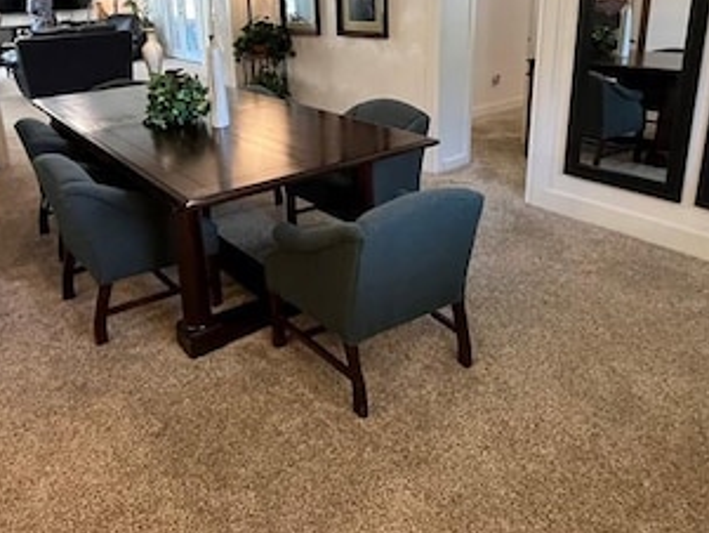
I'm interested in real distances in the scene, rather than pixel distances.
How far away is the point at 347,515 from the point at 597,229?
2493mm

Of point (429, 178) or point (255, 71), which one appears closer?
point (429, 178)

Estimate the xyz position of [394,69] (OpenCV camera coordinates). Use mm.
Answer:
(313, -1608, 4693)

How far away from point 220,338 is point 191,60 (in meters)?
8.91

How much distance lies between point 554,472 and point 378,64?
3.62 metres

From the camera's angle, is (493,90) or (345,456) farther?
(493,90)

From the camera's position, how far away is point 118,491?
6.41 ft

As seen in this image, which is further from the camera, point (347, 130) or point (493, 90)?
point (493, 90)

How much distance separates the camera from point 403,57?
457 cm

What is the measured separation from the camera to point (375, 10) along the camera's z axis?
458 cm

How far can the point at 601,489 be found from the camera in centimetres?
200

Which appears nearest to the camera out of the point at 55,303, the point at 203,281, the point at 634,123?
the point at 203,281

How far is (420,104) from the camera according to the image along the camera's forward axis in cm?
454

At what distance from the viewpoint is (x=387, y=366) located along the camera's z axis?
8.16 feet

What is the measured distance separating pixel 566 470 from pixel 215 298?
5.40 ft

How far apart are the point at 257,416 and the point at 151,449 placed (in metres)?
0.37

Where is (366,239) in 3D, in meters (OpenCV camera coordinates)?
(0.03, -0.10, 1.87)

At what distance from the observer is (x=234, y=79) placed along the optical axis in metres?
6.13

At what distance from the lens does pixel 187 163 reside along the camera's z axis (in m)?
2.44

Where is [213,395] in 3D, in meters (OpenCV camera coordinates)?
(-0.54, 0.45, 2.34)

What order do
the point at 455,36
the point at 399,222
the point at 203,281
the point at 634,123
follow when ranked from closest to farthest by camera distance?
the point at 399,222 < the point at 203,281 < the point at 634,123 < the point at 455,36

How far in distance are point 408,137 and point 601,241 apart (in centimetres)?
147

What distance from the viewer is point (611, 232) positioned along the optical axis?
3.66 meters
